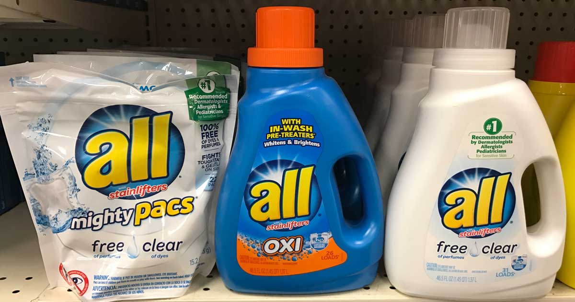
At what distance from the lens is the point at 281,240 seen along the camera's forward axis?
510 mm

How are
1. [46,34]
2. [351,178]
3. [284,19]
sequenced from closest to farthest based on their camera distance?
1. [284,19]
2. [351,178]
3. [46,34]

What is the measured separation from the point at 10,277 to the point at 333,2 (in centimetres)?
74

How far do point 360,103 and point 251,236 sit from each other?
503 mm

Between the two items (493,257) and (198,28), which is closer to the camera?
(493,257)

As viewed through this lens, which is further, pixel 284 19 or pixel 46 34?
pixel 46 34

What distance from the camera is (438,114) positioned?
47 centimetres

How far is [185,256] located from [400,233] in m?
0.27

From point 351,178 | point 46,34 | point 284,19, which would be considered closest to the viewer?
point 284,19

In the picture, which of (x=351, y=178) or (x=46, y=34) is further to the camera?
(x=46, y=34)

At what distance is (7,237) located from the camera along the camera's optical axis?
68 centimetres

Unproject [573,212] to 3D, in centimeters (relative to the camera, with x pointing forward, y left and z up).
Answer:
(52, -36, -8)

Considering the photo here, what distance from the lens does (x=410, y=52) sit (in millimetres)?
581

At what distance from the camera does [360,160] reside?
0.52 meters

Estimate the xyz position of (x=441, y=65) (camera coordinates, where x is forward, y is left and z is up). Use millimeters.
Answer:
(482, -180, 100)

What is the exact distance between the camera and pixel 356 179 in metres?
0.59

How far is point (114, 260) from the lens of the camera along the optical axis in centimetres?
51

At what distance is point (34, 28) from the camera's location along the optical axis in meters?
0.80

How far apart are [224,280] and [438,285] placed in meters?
0.27

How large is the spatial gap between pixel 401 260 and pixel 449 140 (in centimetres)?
16

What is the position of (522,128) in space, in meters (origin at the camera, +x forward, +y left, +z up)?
(0.47, -0.27, 0.03)

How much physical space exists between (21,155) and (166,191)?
0.57ft

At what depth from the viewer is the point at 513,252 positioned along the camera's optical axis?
0.50 metres
